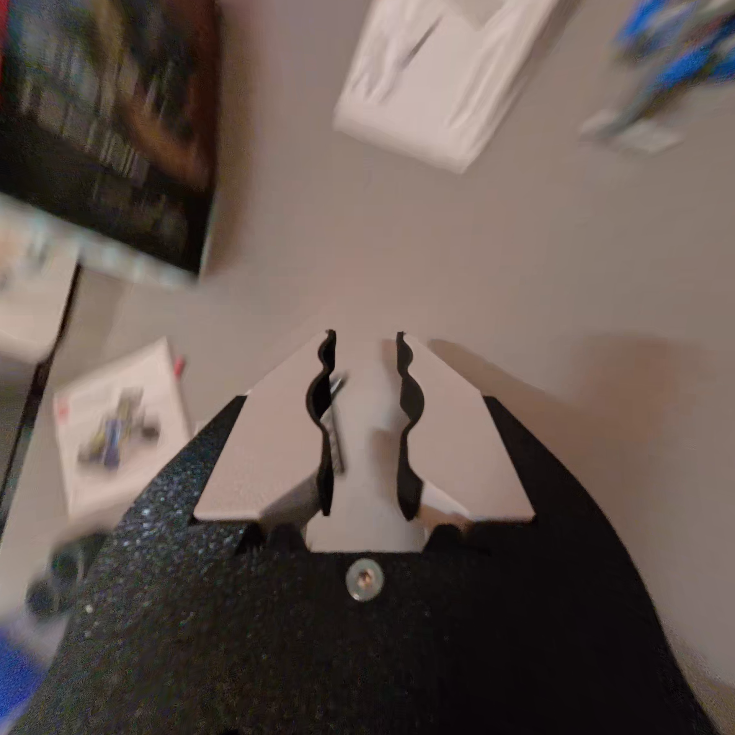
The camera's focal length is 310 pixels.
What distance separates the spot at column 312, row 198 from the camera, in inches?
8.6 inches.
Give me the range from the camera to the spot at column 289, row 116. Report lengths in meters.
0.229 meters.
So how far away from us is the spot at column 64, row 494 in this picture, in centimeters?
26.5 centimeters.
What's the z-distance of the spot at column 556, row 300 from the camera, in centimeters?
16.7 centimeters.
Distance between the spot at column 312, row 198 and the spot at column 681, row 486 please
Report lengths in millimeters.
265 millimeters.
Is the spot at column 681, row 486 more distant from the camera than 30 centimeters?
No.
